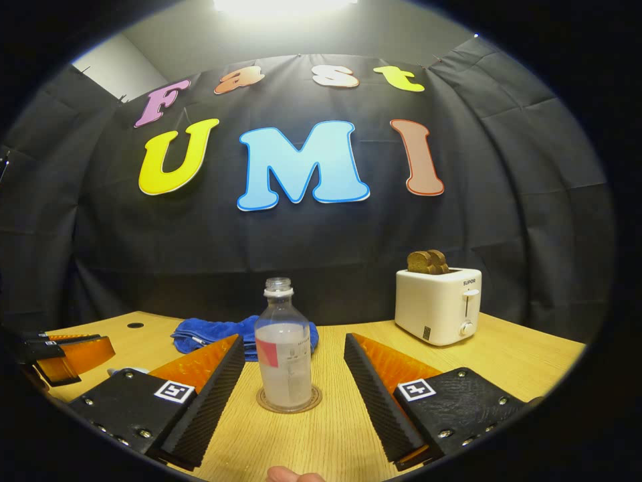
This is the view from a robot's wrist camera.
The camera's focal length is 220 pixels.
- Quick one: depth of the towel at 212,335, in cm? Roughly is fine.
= 37
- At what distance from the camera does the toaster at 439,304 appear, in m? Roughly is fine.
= 0.33
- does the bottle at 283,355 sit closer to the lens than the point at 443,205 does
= yes
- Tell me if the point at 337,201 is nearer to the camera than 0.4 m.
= no
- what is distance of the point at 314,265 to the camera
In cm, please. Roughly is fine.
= 53
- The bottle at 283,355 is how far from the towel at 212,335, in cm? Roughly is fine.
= 29
